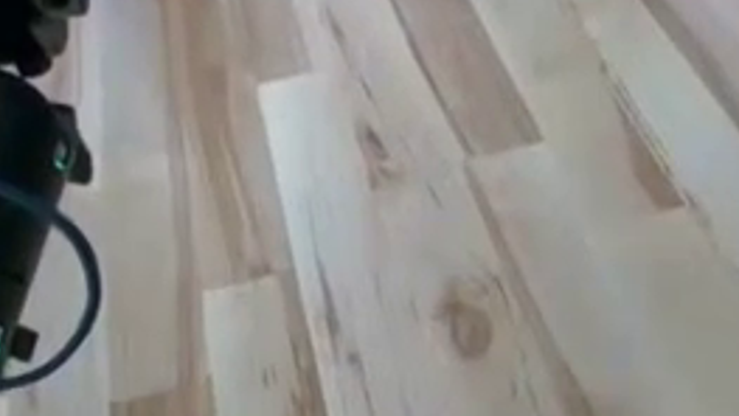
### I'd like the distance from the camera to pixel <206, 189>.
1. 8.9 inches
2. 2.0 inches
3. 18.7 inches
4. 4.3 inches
3.

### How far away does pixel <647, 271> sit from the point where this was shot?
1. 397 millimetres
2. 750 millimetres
1.

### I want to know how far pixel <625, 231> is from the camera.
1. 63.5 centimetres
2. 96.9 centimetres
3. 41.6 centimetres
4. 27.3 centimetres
3.

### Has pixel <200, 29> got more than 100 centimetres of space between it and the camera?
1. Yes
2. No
2.

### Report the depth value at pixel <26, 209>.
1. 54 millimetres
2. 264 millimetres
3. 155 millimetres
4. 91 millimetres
2.

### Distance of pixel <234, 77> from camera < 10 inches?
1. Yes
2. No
2.

